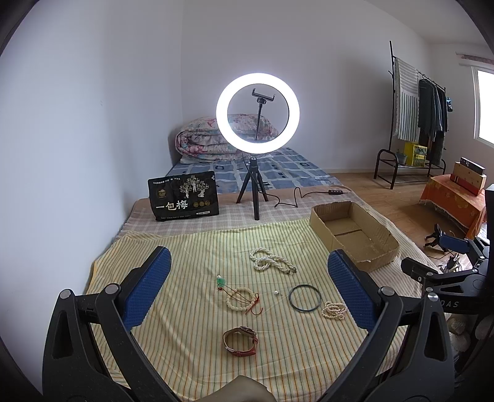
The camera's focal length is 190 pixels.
**Find the depth of the black printed bag.**
~61.9 centimetres.

**Teleop here, how wide is the black printed bag so I can set the jaws?**
~15.0 centimetres.

**Of the brown-strapped watch and the yellow striped cloth, which is a longer way from the camera?**
The yellow striped cloth.

